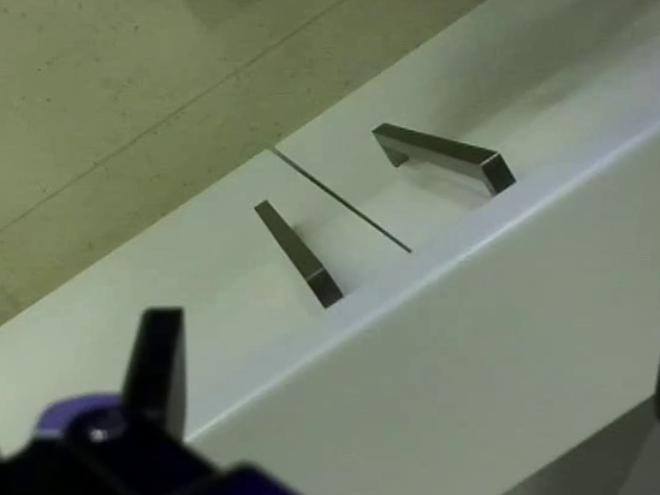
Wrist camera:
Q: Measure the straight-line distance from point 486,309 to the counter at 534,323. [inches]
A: approx 0.9 in
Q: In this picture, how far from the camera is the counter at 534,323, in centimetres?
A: 37.9 cm, roughly.
